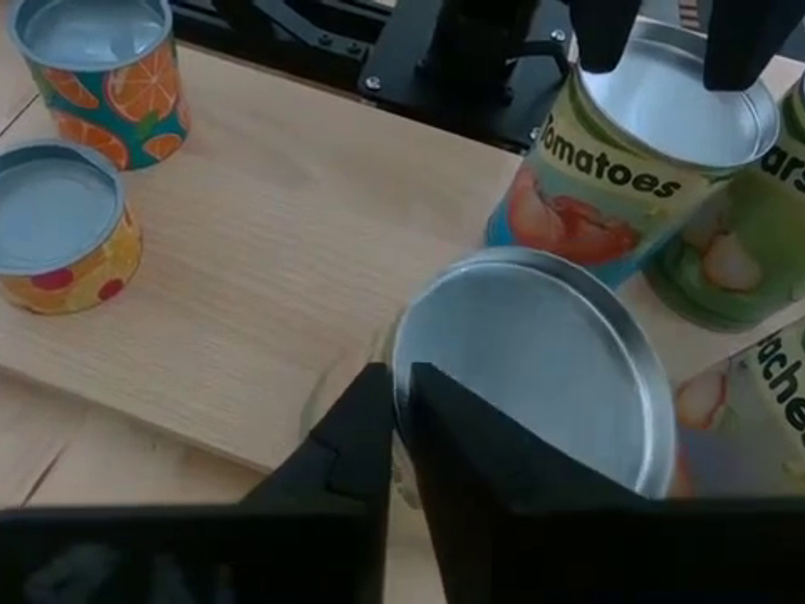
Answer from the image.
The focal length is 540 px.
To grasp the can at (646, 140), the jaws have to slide right.
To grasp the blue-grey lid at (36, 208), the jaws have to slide left.
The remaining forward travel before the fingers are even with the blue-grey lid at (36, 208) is 116 millimetres.
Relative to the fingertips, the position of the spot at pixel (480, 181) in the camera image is higher.
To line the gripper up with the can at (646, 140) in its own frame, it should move 79 millimetres right and 44 millimetres up.
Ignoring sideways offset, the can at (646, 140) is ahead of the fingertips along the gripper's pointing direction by 76 millimetres.
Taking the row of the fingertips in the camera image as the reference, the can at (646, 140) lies above it.
